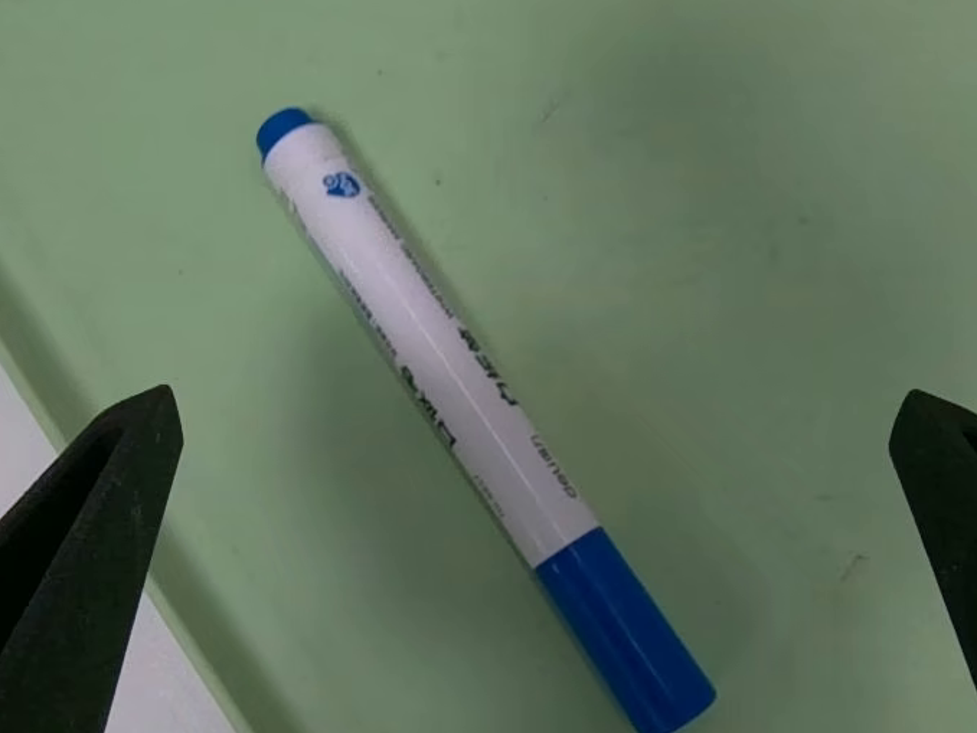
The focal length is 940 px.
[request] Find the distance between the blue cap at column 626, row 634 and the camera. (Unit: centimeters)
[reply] Somewhere near 17.0 cm.
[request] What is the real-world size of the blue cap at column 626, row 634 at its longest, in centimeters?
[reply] My estimate is 3.8 cm.
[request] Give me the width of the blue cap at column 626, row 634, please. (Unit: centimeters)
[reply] I'd say 1.5 cm.
